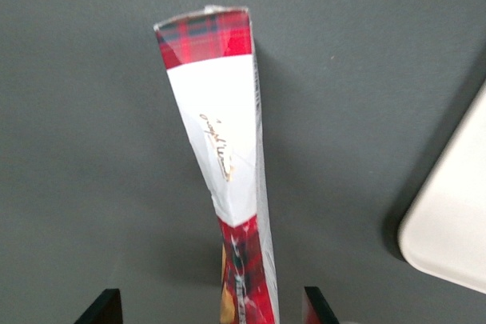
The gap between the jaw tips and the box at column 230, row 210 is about 5 centimetres.
